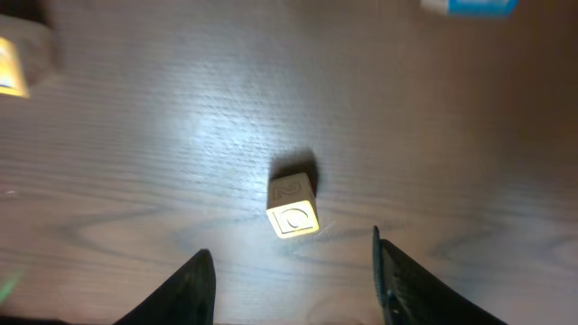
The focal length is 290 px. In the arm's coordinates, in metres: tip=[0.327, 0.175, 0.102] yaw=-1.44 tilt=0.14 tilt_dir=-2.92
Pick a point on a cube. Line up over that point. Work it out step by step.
Cube: pixel (292, 208)
Going straight down, the gripper lands at: (285, 119)
Offset right in the picture ≈ 0.005 m
Offset up in the picture ≈ -0.049 m
Picture right, in the arm's axes = (cos(yaw), sin(yaw)) = (cos(-1.44), sin(-1.44)) = (0.130, -0.991)
Picture up, in the arm's axes = (-sin(yaw), cos(yaw)) = (0.991, 0.130)
Move = offset right * picture right + offset up * picture up = 0.005 * (0.130, -0.991) + (-0.049) * (0.991, 0.130) = (-0.048, -0.011) m
New position = tip + move = (0.327, 0.175) + (-0.048, -0.011) = (0.279, 0.164) m
Distance to move = sqrt((-0.048)^2 + (-0.011)^2) = 0.049 m
Already lined up (within 0.02 m)? 0.049 >= 0.02, so no
